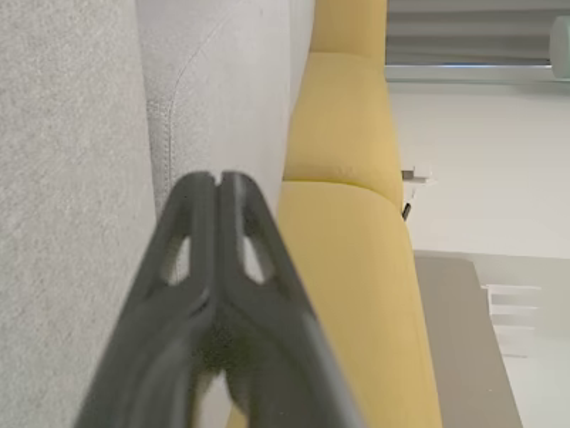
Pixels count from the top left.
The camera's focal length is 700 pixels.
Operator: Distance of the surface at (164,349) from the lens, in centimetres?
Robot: Depth: 7 centimetres.
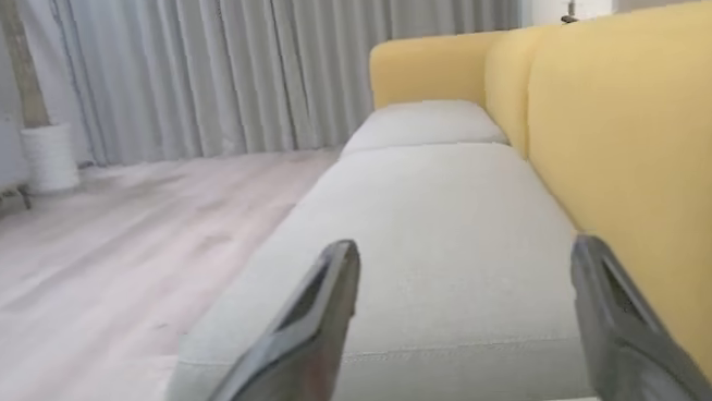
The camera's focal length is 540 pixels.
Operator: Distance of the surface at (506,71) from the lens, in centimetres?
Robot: Depth: 180 centimetres.
